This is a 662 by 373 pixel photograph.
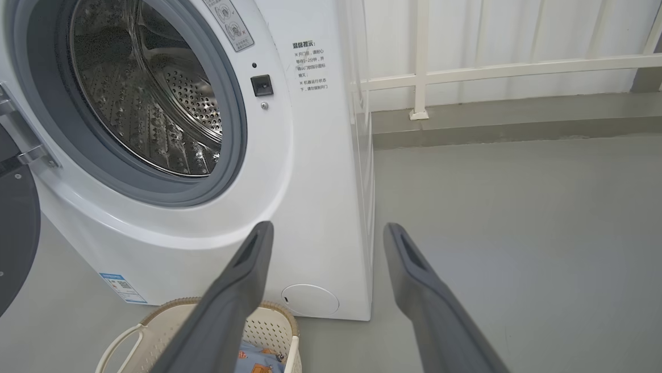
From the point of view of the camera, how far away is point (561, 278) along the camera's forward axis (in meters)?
0.553

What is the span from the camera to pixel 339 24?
0.250 meters

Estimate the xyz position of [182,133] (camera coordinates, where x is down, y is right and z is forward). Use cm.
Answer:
(-12.6, -35.8, 65.8)

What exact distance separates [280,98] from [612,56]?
125.5cm

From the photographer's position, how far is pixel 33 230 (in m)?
0.394

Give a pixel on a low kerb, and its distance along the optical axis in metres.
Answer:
[524,121], 0.986 metres

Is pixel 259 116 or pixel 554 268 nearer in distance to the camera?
pixel 259 116

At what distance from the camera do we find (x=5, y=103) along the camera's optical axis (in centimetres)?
34.6

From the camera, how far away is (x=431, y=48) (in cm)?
102.8

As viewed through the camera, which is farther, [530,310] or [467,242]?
[467,242]

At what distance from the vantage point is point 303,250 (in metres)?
0.423

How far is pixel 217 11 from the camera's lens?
0.873ft

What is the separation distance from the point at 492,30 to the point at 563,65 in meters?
0.275

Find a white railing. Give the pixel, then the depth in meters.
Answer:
(502, 71), 0.991 meters

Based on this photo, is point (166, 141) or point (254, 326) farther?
point (166, 141)

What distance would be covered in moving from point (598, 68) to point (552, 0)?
289 mm

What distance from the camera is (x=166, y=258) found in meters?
0.493

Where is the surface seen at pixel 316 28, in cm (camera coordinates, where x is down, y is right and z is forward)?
(-14.2, -1.3, 25.1)

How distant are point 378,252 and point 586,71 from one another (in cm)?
99.6
